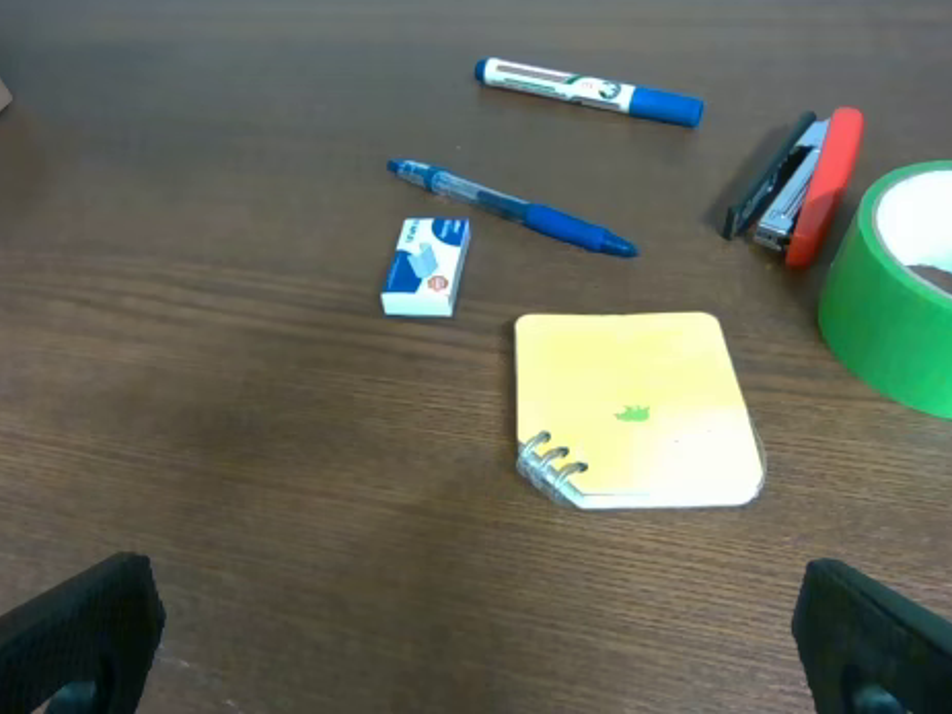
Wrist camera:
After the wrist spins the camera 360 degrees about its viewing axis, where does the yellow notepad appear, right or left? Answer in JSON.

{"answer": "right"}

Of the left or right border of the picture, which does the yellow notepad sit away from? Answer in JSON.

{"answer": "left"}

